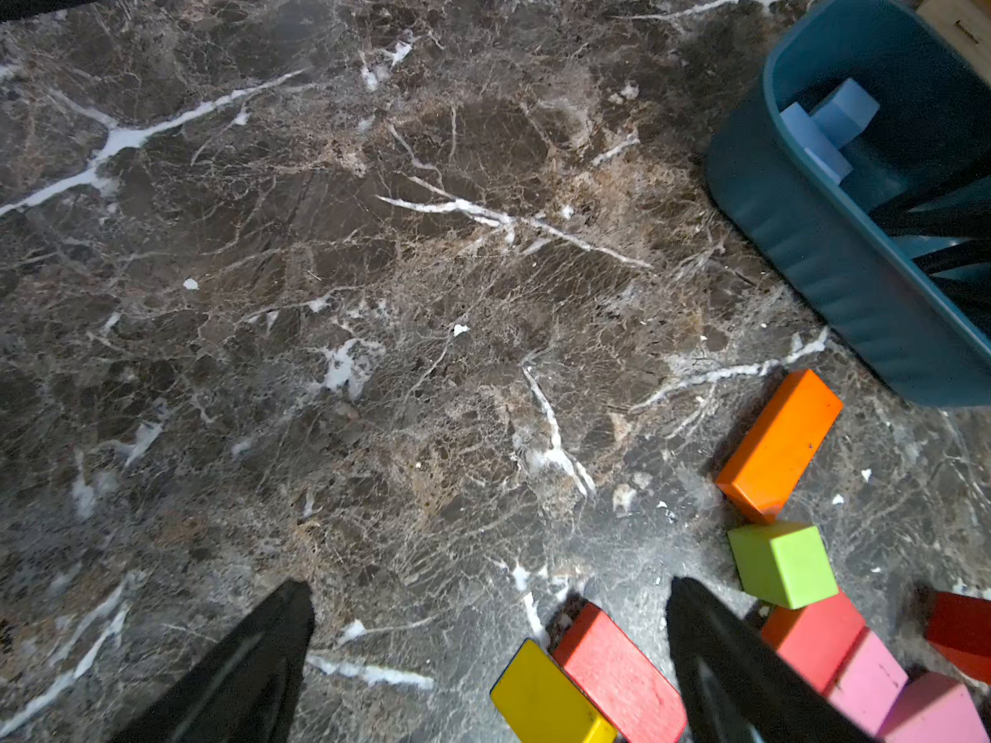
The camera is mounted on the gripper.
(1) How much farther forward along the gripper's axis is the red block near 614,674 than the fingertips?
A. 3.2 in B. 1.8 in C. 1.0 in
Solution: B. 1.8 in
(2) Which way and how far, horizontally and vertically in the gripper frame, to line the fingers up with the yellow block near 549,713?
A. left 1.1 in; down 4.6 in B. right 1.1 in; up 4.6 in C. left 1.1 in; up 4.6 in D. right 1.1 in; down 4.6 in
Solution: D. right 1.1 in; down 4.6 in
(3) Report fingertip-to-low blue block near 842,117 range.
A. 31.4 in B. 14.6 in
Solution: B. 14.6 in
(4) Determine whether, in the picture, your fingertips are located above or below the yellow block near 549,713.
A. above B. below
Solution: A. above
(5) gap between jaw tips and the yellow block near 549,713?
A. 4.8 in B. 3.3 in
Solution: A. 4.8 in
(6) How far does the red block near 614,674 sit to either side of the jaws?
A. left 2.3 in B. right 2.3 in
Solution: B. right 2.3 in
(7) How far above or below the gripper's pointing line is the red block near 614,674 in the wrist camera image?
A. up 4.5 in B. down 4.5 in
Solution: B. down 4.5 in
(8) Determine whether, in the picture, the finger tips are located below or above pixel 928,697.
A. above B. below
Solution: A. above
